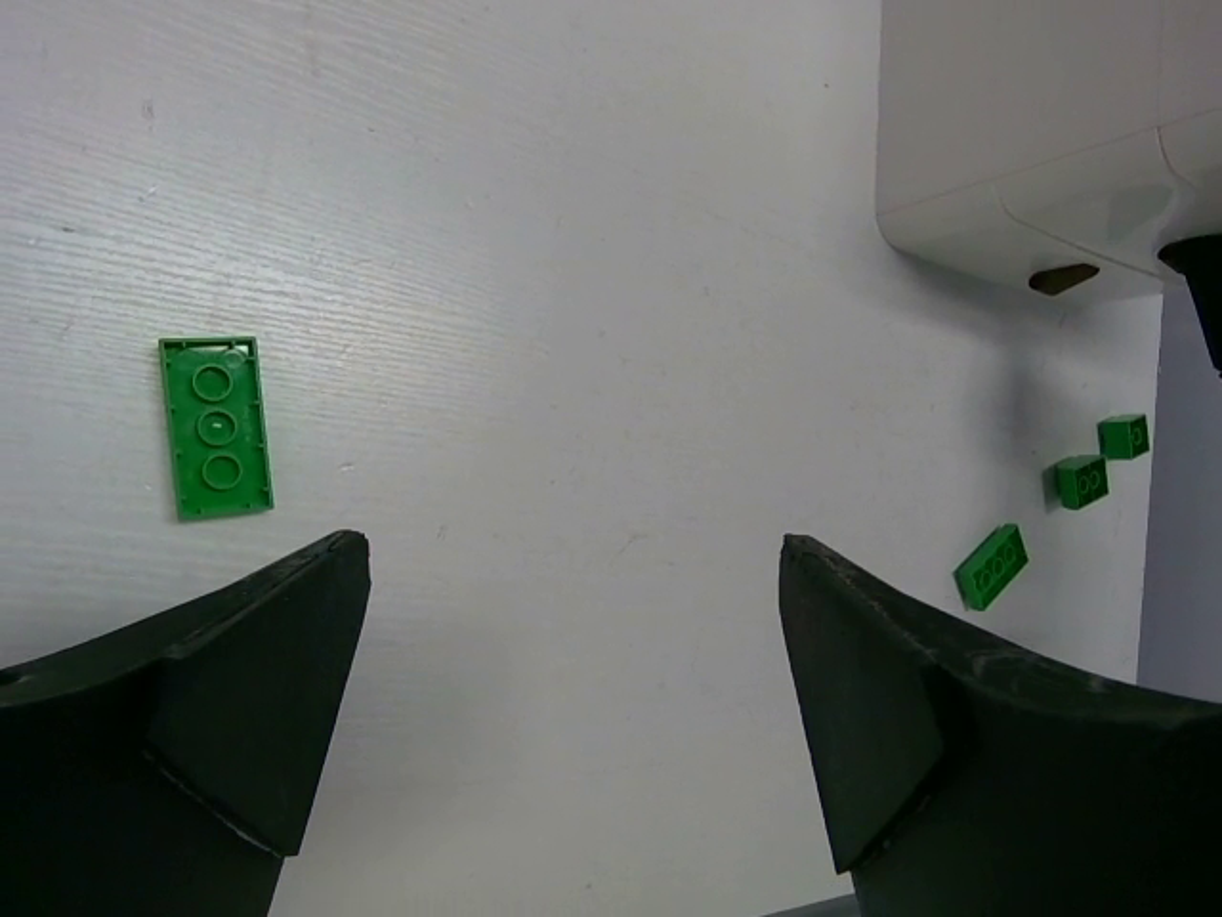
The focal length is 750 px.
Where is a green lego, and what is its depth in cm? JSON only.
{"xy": [210, 373], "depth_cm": 27.0}
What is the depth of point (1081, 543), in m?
0.596
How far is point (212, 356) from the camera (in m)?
0.271
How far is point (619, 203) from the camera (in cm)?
36.7
